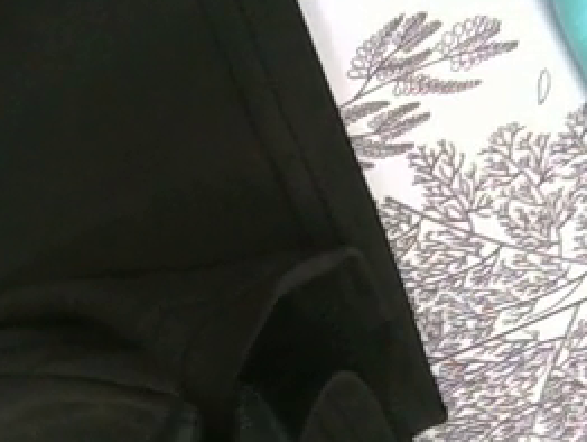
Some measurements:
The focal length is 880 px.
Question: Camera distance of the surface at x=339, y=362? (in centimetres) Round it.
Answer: That's 20 cm.

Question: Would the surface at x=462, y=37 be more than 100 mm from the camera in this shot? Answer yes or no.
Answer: Yes.

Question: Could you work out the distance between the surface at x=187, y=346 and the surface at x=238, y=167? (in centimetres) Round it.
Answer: Around 5 cm, point to point.

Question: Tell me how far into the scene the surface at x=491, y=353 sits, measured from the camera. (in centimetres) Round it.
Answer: It's roughly 21 cm from the lens.

